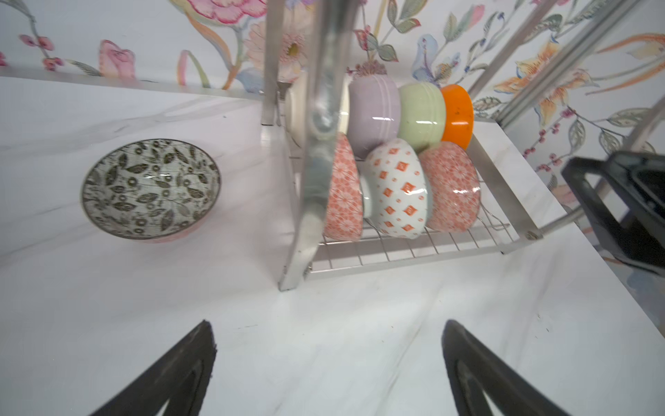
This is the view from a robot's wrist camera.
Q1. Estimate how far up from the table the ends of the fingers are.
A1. Approximately 18.4 centimetres.

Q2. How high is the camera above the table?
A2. Approximately 28.6 centimetres.

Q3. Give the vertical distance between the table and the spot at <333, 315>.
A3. Approximately 0.0 centimetres.

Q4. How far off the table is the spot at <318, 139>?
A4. Approximately 19.2 centimetres.

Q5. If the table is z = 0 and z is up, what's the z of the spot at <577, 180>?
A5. Approximately 20.3 centimetres.

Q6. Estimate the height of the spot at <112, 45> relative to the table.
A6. Approximately 2.9 centimetres.

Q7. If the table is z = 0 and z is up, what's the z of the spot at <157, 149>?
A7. Approximately 4.9 centimetres.

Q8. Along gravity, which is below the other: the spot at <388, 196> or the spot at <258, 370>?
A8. The spot at <258, 370>.

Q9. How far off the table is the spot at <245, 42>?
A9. Approximately 6.2 centimetres.

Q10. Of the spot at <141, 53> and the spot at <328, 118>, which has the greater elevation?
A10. The spot at <328, 118>.

